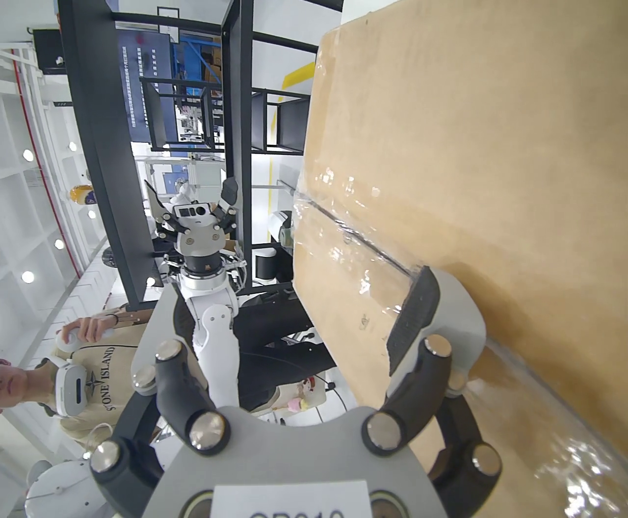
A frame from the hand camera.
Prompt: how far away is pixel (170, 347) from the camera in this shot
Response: ~0.077 m

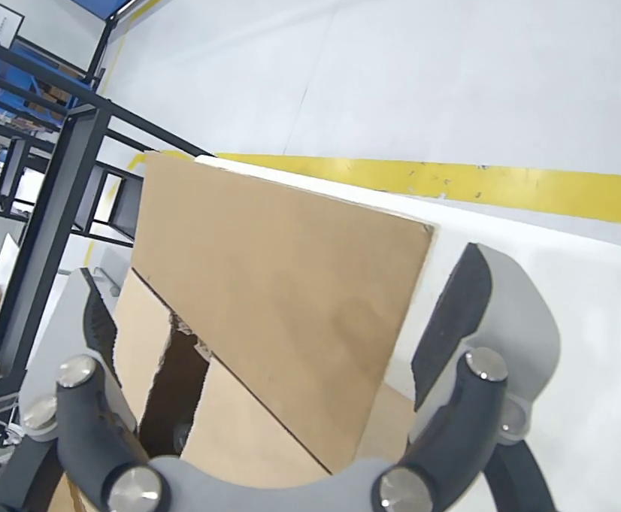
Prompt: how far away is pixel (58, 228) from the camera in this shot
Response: ~0.624 m

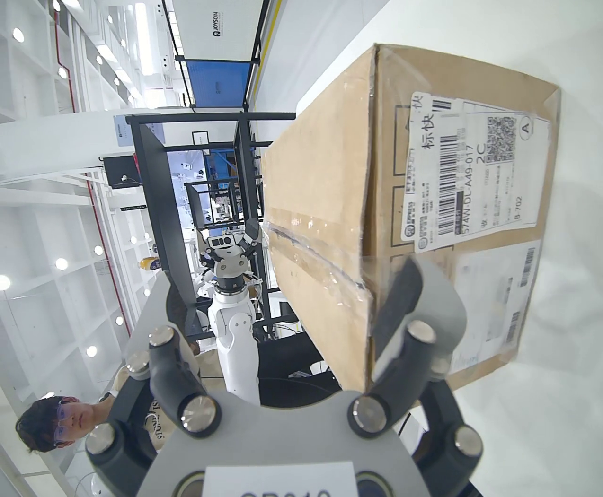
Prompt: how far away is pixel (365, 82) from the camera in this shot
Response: ~0.109 m

